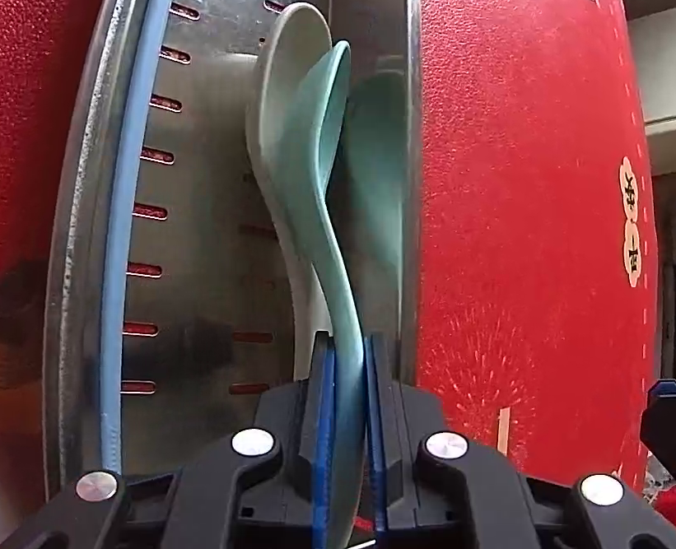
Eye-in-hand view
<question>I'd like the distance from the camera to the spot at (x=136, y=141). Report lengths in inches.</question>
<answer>about 4.9in</answer>
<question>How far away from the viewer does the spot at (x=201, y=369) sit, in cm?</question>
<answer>about 14.0cm</answer>
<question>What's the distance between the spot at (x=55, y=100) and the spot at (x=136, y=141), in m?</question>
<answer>about 0.026m</answer>
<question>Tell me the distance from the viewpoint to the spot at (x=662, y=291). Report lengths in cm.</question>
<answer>about 296.0cm</answer>
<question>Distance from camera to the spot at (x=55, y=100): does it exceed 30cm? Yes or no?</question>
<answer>no</answer>
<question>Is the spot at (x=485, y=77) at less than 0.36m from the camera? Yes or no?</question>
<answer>yes</answer>
